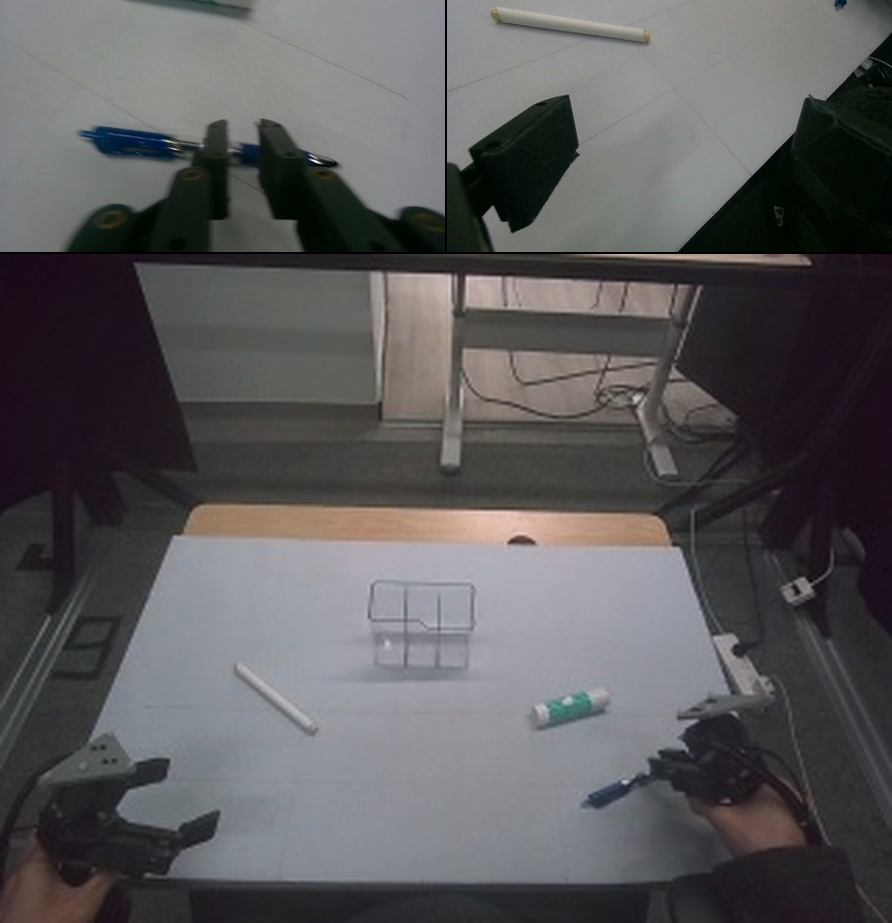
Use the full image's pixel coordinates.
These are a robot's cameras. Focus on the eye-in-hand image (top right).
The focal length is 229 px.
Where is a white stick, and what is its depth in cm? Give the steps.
Location: (571, 24)
Opposite edges: (491, 14), (650, 36)
Apparent size = √((650 - 491)² + (36 - 14)²) = 161 px
Actual size ≈ 14.6 cm
Distance from the camera = focal length × actual size / apparent size = 229 × 14.6 / 161 = 20.8 cm
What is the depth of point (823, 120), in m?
0.074
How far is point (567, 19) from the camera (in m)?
0.220
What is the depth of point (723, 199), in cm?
18.5
